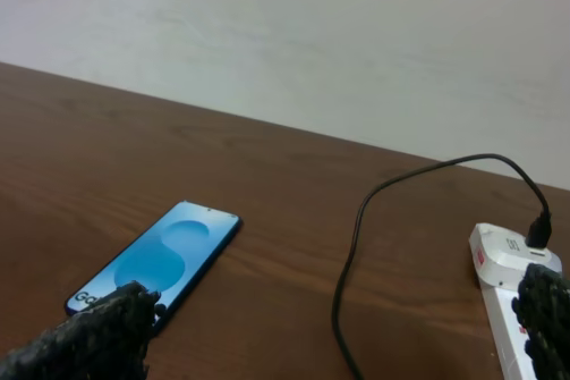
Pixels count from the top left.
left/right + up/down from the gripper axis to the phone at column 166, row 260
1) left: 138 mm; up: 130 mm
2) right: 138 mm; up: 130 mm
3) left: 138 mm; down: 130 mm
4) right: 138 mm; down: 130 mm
3)

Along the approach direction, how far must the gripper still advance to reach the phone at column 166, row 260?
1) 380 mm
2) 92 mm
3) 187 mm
3)

